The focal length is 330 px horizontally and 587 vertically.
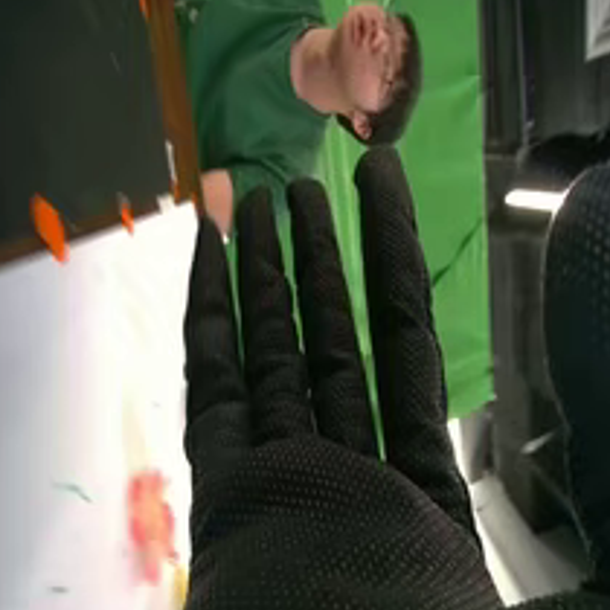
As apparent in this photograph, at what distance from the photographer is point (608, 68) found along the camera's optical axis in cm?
171.0

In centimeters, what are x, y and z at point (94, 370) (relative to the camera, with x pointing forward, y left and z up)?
(20.0, 12.7, -2.2)

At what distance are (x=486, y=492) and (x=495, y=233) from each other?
1183mm

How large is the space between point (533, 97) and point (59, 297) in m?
2.768

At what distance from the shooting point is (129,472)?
220 mm

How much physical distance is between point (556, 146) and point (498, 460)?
1453 millimetres

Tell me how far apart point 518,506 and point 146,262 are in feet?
9.673

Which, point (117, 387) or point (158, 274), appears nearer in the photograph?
point (117, 387)

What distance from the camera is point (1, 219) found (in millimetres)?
151

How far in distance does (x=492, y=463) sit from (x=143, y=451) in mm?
3035

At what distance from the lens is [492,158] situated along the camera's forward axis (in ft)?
8.619

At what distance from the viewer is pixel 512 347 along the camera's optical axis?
2.547m

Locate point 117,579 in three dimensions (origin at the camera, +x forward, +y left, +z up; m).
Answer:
(0.195, 0.111, -0.092)

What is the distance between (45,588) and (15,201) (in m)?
0.103

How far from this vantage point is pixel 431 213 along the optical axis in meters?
1.495

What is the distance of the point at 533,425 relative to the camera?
7.860 feet

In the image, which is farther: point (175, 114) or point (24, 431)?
point (175, 114)

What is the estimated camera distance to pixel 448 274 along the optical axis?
1.526 metres

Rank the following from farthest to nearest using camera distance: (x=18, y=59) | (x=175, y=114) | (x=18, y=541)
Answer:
(x=175, y=114)
(x=18, y=59)
(x=18, y=541)

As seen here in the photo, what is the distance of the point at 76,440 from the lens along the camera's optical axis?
17.8 cm

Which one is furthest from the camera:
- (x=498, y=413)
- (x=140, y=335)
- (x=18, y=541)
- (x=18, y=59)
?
(x=498, y=413)

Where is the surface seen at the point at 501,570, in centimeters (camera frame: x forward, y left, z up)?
(218.1, -133.0, -101.5)

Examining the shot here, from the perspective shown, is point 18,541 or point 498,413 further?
point 498,413
